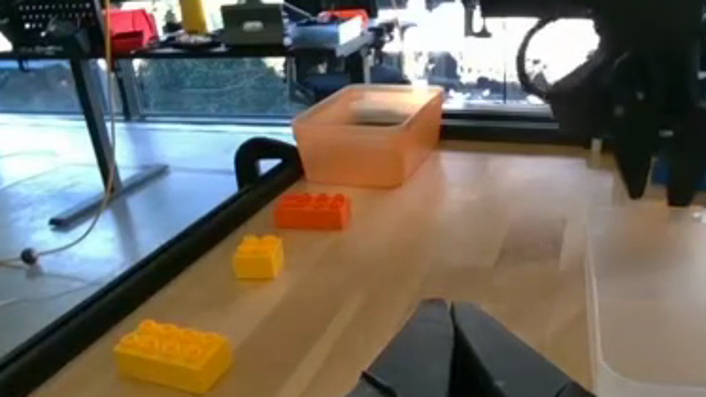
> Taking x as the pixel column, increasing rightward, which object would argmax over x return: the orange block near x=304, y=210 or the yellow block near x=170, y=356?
the orange block
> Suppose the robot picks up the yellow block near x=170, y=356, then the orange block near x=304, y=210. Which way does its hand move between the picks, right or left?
right
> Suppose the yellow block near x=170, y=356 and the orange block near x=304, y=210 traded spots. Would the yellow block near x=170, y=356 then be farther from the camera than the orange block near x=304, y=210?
yes
